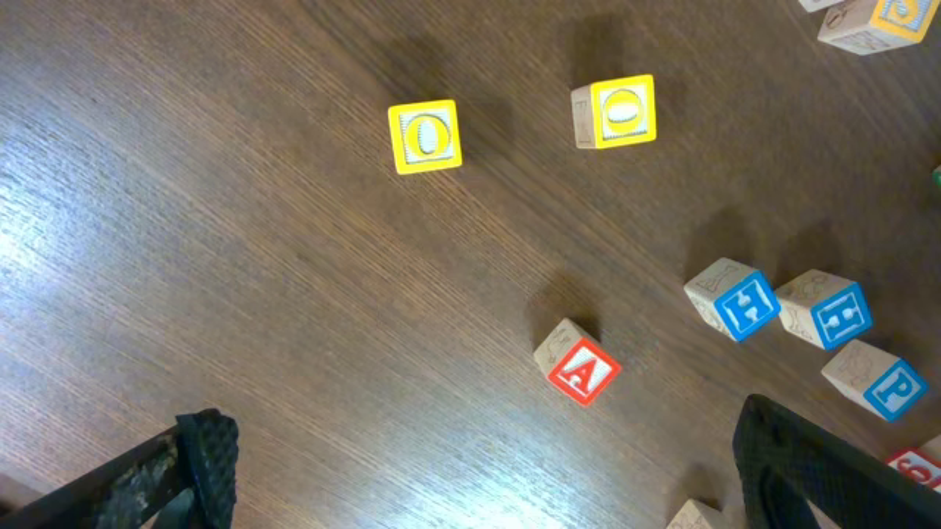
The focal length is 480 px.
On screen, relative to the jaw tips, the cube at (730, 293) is higher.
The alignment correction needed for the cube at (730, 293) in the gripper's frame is 13.7 cm to the right and 5.1 cm down.
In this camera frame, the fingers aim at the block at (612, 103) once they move up.
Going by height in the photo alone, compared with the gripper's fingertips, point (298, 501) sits lower.
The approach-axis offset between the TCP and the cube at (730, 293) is 14.8 cm.
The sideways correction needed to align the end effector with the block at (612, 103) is 6.6 cm to the right.
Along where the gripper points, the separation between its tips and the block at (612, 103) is 16.1 cm.
